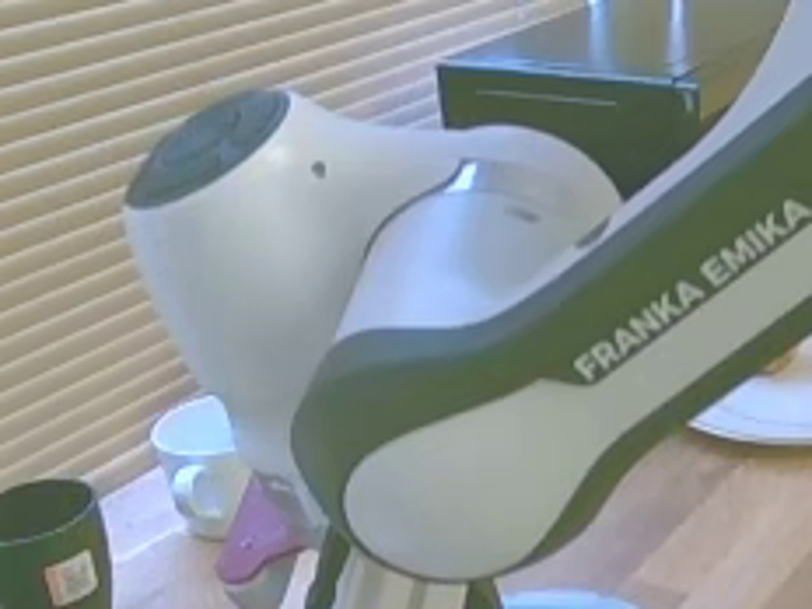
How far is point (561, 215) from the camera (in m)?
0.489
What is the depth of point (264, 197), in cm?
47.7
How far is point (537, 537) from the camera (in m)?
0.443
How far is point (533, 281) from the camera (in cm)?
45.8
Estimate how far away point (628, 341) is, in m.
0.403
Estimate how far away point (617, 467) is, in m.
0.433
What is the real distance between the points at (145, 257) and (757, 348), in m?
0.231
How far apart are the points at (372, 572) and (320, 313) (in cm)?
12.2
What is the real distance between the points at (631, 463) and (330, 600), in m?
0.170
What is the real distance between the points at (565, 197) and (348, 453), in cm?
12.9
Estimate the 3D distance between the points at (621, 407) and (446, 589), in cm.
24.0
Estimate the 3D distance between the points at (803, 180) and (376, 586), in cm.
27.5
